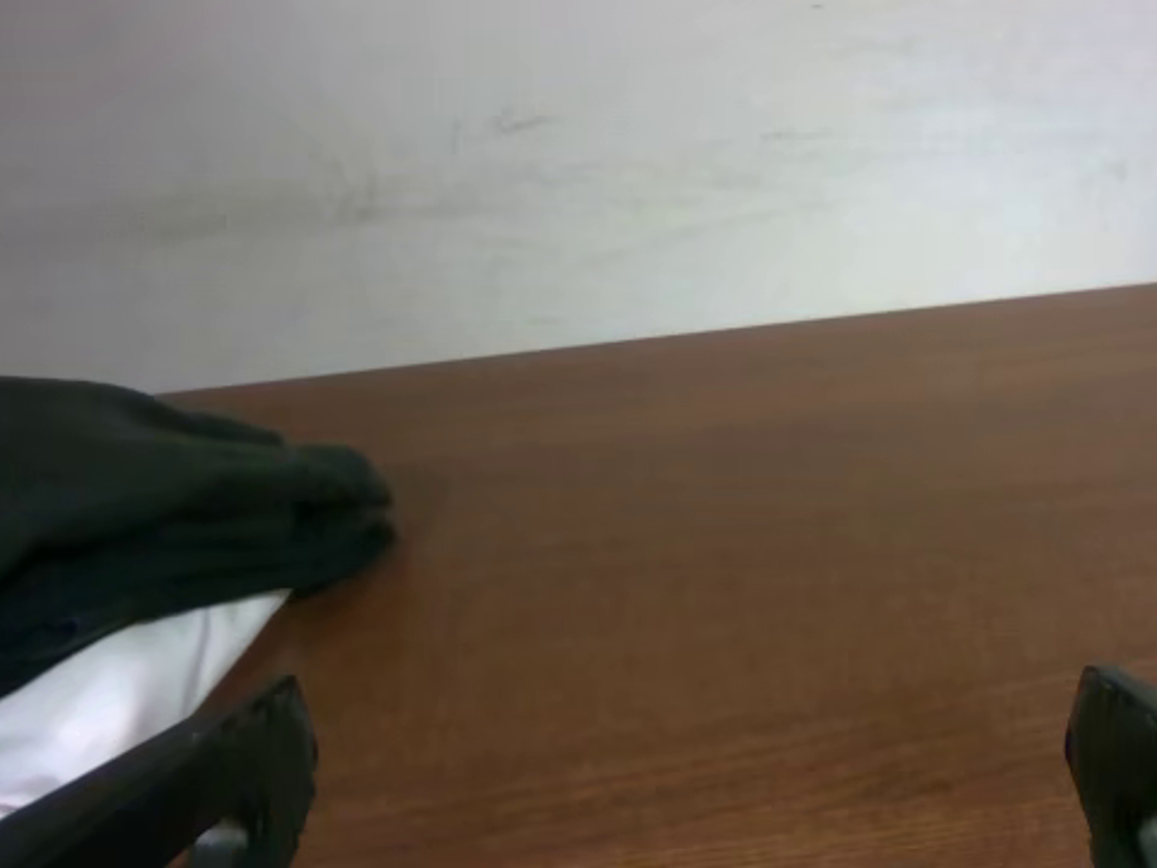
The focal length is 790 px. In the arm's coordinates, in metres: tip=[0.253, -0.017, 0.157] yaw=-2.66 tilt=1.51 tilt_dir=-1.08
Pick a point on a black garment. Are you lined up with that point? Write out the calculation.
Black garment: at (124, 509)
Spot straight below the gripper: below the picture
Error right in the picture: about -0.212 m
Error up in the picture: about 0.162 m
Picture right, in the arm's axes = (cos(yaw), sin(yaw)) = (cos(-2.66), sin(-2.66)) = (-0.886, -0.463)
Picture up, in the arm's axes = (-sin(yaw), cos(yaw)) = (0.463, -0.886)
Move = error right * picture right + error up * picture up = -0.212 * (-0.886, -0.463) + 0.162 * (0.463, -0.886) = (0.263, -0.045) m
Target = tip + move = (0.253, -0.017) + (0.263, -0.045) = (0.516, -0.062) m
Length of the move = sqrt(0.263^2 + (-0.045)^2) = 0.267 m
Lined up (within 0.02 m)? 0.267 >= 0.02, so no
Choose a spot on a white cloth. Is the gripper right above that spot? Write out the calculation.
White cloth: at (133, 683)
Spot straight below the gripper: below the picture
Error right in the picture: about -0.216 m
Error up in the picture: about 0.134 m
Picture right, in the arm's axes = (cos(yaw), sin(yaw)) = (cos(-2.66), sin(-2.66)) = (-0.886, -0.463)
Picture up, in the arm's axes = (-sin(yaw), cos(yaw)) = (0.463, -0.886)
Move = error right * picture right + error up * picture up = -0.216 * (-0.886, -0.463) + 0.134 * (0.463, -0.886) = (0.253, -0.019) m
Target = tip + move = (0.253, -0.017) + (0.253, -0.019) = (0.506, -0.036) m
Length of the move = sqrt(0.253^2 + (-0.019)^2) = 0.254 m
Lined up (within 0.02 m)? 0.254 >= 0.02, so no
